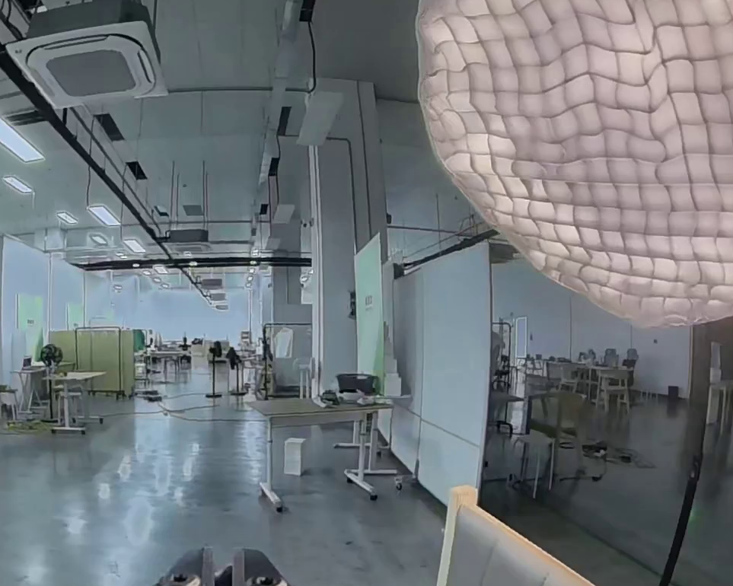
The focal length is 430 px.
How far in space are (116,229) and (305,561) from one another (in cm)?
680.1

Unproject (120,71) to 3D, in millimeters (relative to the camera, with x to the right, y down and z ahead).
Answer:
(-1680, -1784, 2670)

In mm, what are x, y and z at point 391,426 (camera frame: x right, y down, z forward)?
(286, 1299, 4198)

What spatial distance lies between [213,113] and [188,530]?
6423 mm

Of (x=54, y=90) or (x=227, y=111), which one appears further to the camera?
(x=227, y=111)

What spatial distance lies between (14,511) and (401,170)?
7328 mm

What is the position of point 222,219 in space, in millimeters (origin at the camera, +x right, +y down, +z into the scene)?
(-2602, -1427, 7729)

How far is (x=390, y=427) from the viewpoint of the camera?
167.41 inches

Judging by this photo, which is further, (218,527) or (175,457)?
(175,457)

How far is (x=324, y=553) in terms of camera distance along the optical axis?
215.2 cm

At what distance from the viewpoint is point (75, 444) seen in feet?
12.588

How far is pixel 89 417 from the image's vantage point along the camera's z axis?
5012 millimetres

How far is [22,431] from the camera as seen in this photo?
4102mm

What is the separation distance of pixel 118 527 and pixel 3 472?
69.56 inches

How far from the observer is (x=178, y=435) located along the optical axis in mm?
4710

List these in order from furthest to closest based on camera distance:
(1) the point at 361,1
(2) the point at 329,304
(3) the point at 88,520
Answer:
(2) the point at 329,304 → (1) the point at 361,1 → (3) the point at 88,520

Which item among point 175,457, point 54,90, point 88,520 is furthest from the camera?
point 175,457

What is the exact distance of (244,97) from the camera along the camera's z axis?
20.846 feet

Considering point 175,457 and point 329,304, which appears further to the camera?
point 329,304

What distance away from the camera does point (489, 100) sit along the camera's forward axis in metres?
0.796

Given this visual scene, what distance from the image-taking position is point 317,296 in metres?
6.090

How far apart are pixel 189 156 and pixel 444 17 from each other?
7.667 meters

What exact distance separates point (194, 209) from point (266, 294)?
7.180 feet
